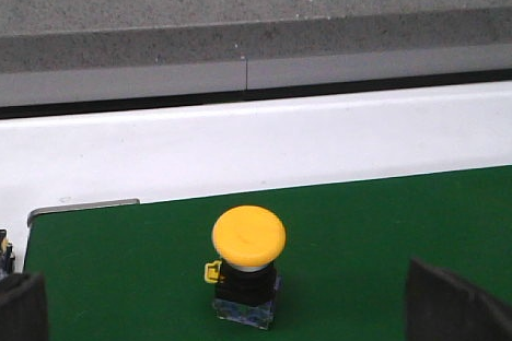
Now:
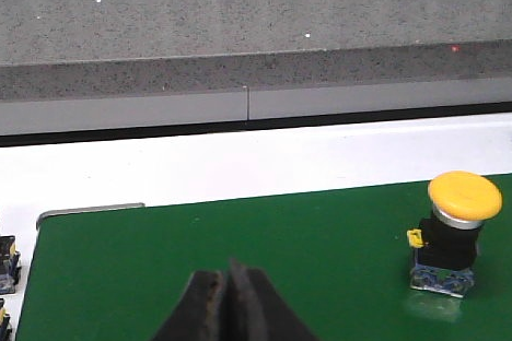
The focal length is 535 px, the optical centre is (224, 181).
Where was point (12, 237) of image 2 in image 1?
[3, 231]
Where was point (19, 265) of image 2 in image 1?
[12, 255]
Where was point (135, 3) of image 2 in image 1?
out of view
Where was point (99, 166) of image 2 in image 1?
[90, 142]
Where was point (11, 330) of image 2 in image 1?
hidden
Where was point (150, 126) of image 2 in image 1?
[143, 96]
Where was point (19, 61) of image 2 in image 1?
[0, 32]
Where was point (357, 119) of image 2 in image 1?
[360, 87]
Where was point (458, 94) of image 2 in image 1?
[468, 60]
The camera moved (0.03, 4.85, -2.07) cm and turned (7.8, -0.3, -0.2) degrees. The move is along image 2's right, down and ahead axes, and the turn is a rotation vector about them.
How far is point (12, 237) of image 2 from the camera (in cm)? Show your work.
Same point in image 1: (3, 231)
Lens distortion: small
Without the rotation = (3, 231) rotated by (-7.8, 0.3, 0.2) degrees = (1, 305)
Shift in y = 305 − 237 = 68 px
Pixels from centre = 305 − 181 = 124 px
Depth = (focal length × move down − pixels from centre × move ahead) / shift = (535 × 4.85 − 124 × (-2.07)) / 68 = (2594.75 − (-256.68)) / 68 = 2851.43 / 68 = 41.9 cm
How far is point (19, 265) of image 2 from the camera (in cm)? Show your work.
Same point in image 1: (12, 255)
Lens distortion: small
Without the rotation = (12, 255) rotated by (-7.8, 0.3, 0.2) degrees = (9, 330)
Shift in y = 330 − 265 = 65 px
Pixels from centre = 330 − 181 = 149 px
Depth = (focal length × move down − pixels from centre × move ahead) / shift = (535 × 4.85 − 149 × (-2.07)) / 65 = (2594.75 − (-308.43)) / 65 = 2903.18 / 65 = 44.7 cm
